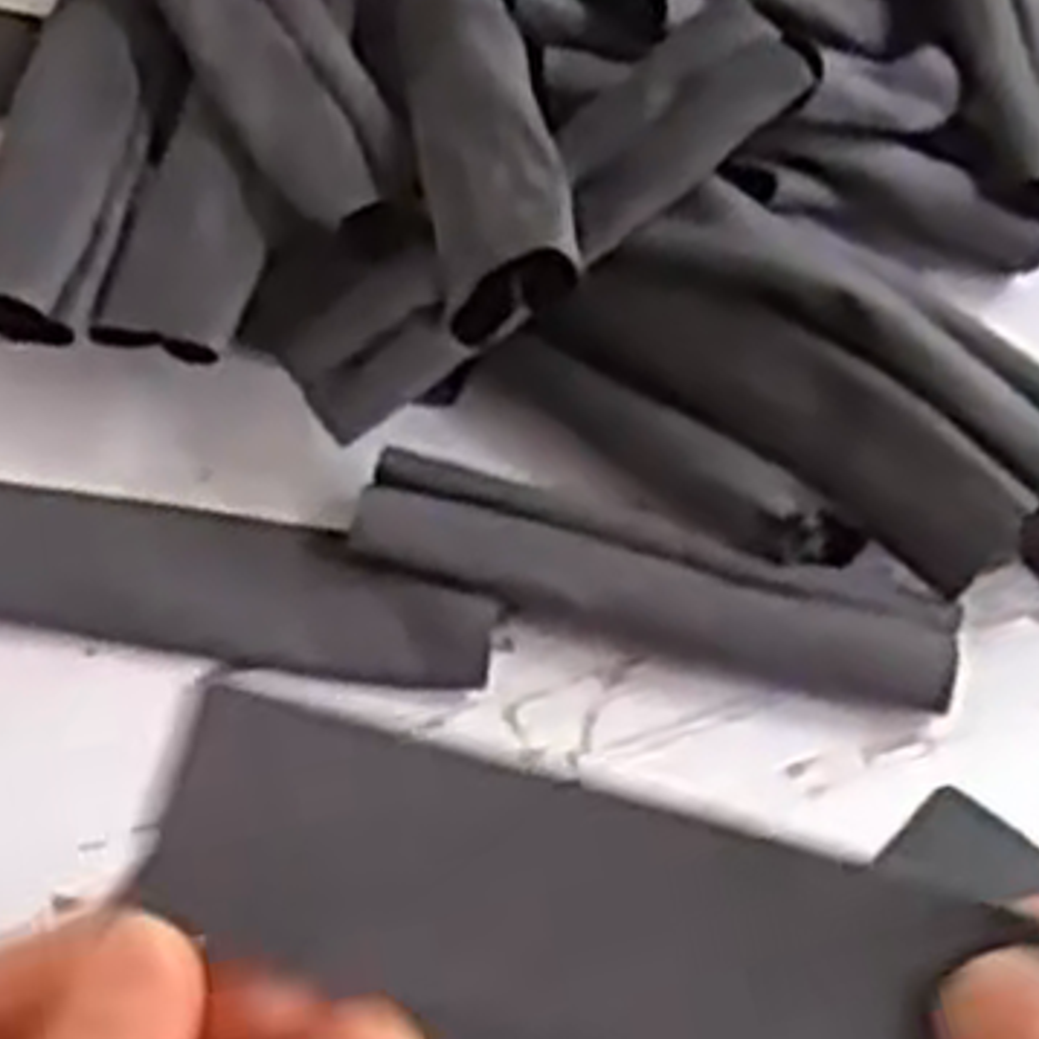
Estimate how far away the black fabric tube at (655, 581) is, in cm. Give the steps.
Edges: (357, 502), (959, 667)
Real size ≈ 15.7 cm
Apparent size = √((959 - 357)² + (667 - 502)²) = 624 px
Focal length ≈ 2210 px
Depth = focal length · real size / apparent size = 2210 · 15.7 / 624 = 55.6 cm
